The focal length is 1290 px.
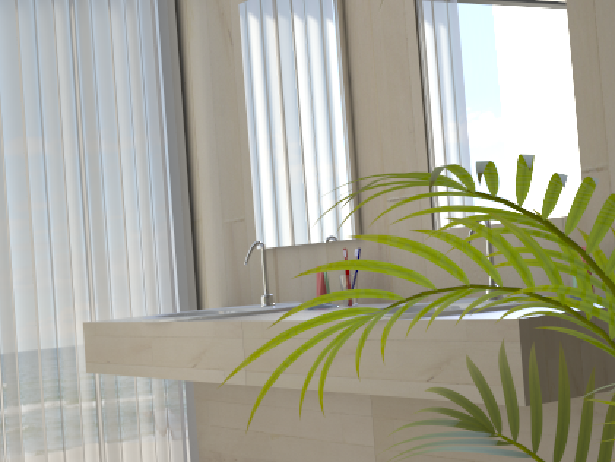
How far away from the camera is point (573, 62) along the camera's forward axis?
3.16 m

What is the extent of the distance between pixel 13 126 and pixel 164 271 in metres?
0.76

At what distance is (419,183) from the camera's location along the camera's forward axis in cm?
120

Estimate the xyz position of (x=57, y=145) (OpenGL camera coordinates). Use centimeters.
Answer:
(-88, 31, -473)

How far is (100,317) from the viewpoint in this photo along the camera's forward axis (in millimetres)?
4816

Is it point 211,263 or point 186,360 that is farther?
point 211,263

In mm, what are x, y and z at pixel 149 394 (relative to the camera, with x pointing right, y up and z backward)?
(-566, -590, -4837)

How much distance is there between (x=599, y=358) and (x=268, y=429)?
189 cm

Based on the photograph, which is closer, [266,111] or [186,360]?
[186,360]

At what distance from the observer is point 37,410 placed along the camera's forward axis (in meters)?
4.64

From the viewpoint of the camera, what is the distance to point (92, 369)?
460 cm

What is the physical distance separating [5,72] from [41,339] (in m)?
0.95

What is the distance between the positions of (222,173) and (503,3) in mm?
1728

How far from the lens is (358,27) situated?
13.1ft

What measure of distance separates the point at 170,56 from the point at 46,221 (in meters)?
0.79

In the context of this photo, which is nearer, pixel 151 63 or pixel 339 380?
pixel 339 380

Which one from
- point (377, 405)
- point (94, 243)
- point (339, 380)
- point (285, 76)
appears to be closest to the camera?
point (339, 380)

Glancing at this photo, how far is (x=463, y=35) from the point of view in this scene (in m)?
3.55

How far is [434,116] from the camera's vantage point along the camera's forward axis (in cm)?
369

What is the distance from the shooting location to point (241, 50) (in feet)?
15.3

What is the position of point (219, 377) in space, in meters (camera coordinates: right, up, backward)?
(-0.24, -0.42, -3.75)

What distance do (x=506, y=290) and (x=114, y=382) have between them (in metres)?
3.57

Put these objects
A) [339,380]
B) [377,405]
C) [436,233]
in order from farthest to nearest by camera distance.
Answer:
[377,405] > [339,380] > [436,233]
